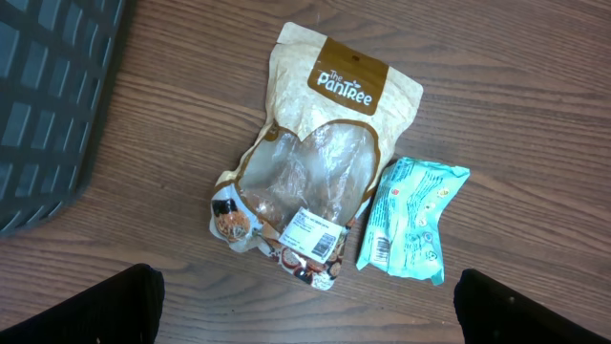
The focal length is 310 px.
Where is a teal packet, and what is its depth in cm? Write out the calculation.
Location: (421, 184)
Endpoints: (399, 276), (427, 161)
Apparent size = √((427 − 399)² + (276 − 161)²) = 118 px
Actual size ≈ 11.2 cm
Distance from the camera = focal length × actual size ÷ apparent size = 310 × 11.2 ÷ 118 = 29.4 cm
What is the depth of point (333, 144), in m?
0.281
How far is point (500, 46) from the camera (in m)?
0.330
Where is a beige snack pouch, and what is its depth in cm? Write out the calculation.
Location: (289, 202)
Endpoints: (265, 254), (357, 52)
Apparent size = √((357 − 265)² + (254 − 52)²) = 222 px
Actual size ≈ 21.1 cm
Distance from the camera = focal length × actual size ÷ apparent size = 310 × 21.1 ÷ 222 = 29.5 cm
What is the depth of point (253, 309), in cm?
30.6
